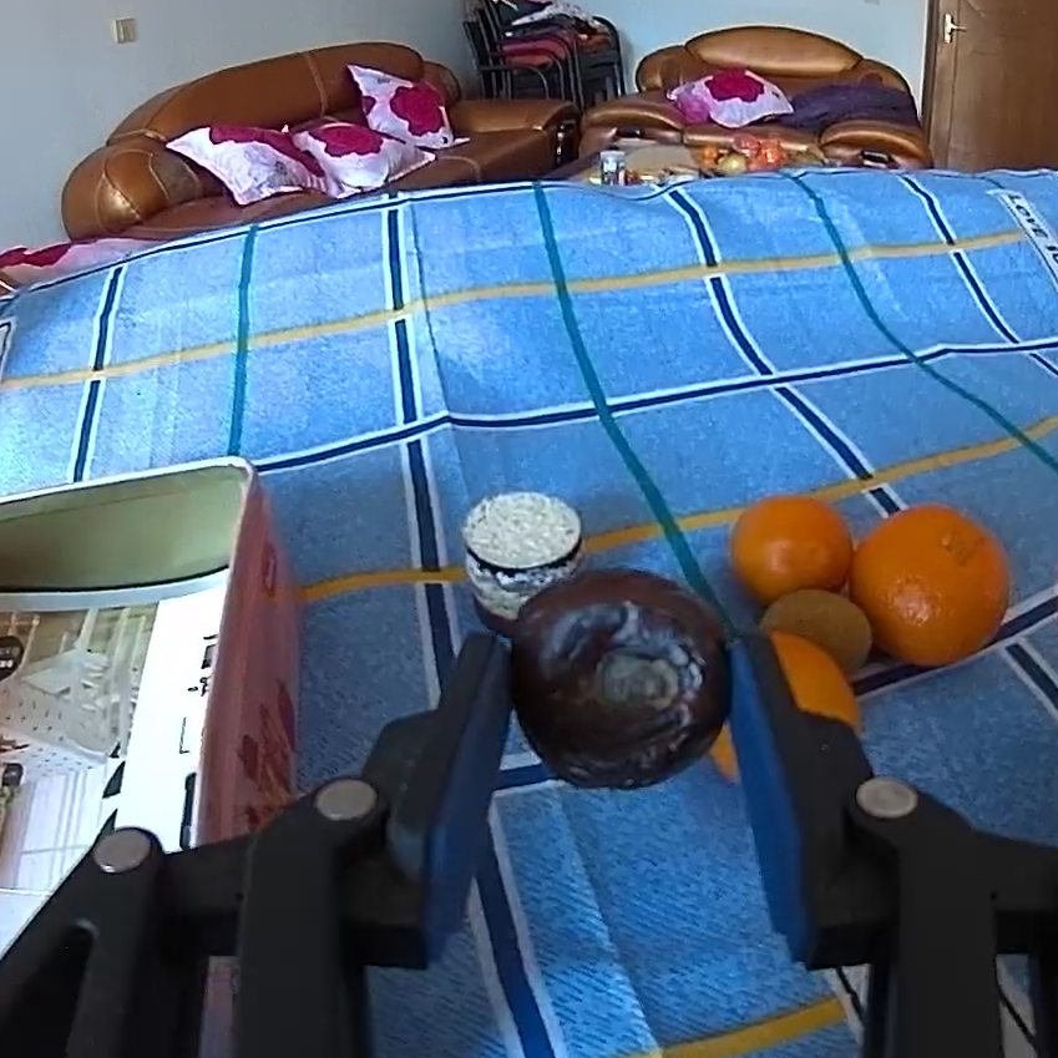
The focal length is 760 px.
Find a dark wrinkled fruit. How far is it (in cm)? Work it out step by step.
Location: (621, 664)
Opposite edges: (621, 570), (621, 786)
Apparent span = 786 − 570 = 216 px
True span ≈ 3.6 cm
Depth = focal length × true span / apparent span = 760 × 3.6 / 216 = 12.7 cm
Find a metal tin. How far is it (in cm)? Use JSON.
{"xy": [191, 517], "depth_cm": 20.8}
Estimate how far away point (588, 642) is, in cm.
11.7
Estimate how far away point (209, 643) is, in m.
0.199
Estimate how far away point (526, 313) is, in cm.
34.5
